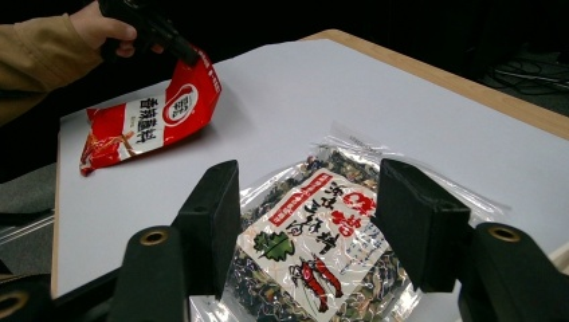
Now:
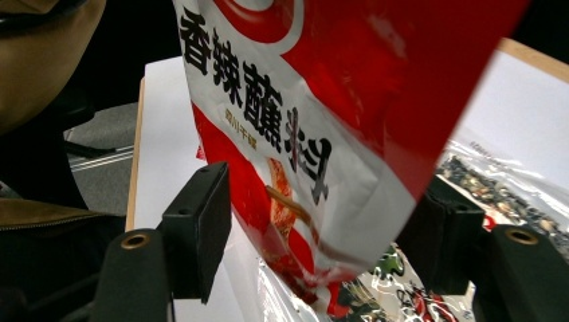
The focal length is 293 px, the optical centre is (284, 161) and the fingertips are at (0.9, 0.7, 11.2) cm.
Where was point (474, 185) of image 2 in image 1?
[350, 171]
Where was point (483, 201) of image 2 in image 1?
[356, 182]
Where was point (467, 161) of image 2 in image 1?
[346, 152]
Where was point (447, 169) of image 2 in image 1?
[331, 162]
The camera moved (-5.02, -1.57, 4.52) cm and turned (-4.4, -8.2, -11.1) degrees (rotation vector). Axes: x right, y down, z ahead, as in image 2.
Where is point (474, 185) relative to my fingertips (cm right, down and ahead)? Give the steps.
In image 1: (350, 171)
Lens distortion: small
Without the rotation = (350, 171) rotated by (4.4, 8.2, 11.1) degrees = (394, 166)
Shift in x = 394 - 474 = -80 px
Pixels from centre = 394 - 284 = 110 px
Depth = (focal length * move right - pixels from centre * move ahead) / shift = (293 * (-5.02) - 110 * 4.52) / (-80) = (-1470.86 - 497.2) / (-80) = -1968.06 / (-80) = 24.6 cm
Right of the camera: about 16.1 cm
Down from the camera: about 2.1 cm
Offset = (right, down, depth) - fingertips = (16.1, 2.1, 24.6) - (0.9, 0.7, 11.2) = (15.2, 1.4, 13.4) cm
Between the fingers? no
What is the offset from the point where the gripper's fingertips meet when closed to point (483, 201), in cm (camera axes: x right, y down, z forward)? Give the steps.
In image 1: (356, 182)
Lens distortion: small
Without the rotation = (356, 182) rotated by (4.4, 8.2, 11.1) degrees = (398, 178)
Shift in x = 398 - 483 = -85 px
Pixels from centre = 398 - 284 = 114 px
Depth = (focal length * move right - pixels from centre * move ahead) / shift = (293 * (-5.02) - 114 * 4.52) / (-85) = (-1470.86 - 515.28) / (-85) = -1986.14 / (-85) = 23.4 cm
Right of the camera: about 16.2 cm
Down from the camera: about 3.3 cm
Offset = (right, down, depth) - fingertips = (16.2, 3.3, 23.4) - (0.9, 0.7, 11.2) = (15.3, 2.6, 12.2) cm
Between the fingers? no
